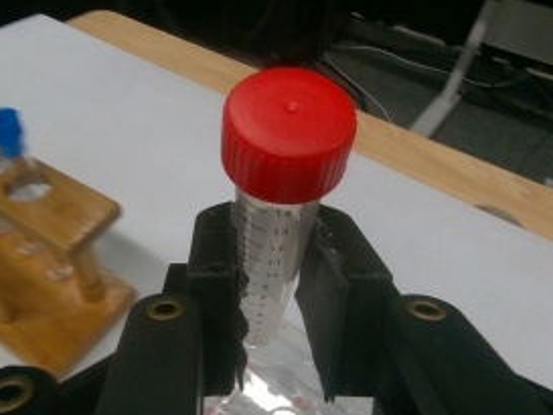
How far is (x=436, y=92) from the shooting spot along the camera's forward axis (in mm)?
1787

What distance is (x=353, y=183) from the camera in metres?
0.37

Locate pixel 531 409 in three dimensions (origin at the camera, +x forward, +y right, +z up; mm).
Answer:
(52, 28, -23)

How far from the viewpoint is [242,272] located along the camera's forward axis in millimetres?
85

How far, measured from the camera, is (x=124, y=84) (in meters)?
0.43

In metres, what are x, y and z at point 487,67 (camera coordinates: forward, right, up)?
(1.905, 0.847, 0.567)

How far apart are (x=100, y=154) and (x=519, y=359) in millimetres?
330

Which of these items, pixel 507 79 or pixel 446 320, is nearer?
pixel 446 320

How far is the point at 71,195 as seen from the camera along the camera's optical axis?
0.670 feet

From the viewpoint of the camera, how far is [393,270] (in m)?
0.31

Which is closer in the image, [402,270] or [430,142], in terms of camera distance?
[402,270]

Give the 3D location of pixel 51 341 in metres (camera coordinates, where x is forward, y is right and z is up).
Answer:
(0.223, -0.121, -0.072)

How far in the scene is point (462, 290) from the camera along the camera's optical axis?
30.9 cm

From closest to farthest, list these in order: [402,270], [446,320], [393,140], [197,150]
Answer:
[446,320]
[402,270]
[197,150]
[393,140]

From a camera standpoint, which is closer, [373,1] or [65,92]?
[65,92]

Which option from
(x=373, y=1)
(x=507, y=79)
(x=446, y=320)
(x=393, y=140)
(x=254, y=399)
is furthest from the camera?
(x=373, y=1)

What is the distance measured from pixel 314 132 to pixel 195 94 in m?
0.40

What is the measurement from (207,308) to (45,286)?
0.21 m

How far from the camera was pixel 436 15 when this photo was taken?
2.00 meters

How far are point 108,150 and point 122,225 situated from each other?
0.09 m

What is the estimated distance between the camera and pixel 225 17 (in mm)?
1501

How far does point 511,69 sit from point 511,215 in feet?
5.80

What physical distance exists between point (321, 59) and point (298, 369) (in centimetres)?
179.9
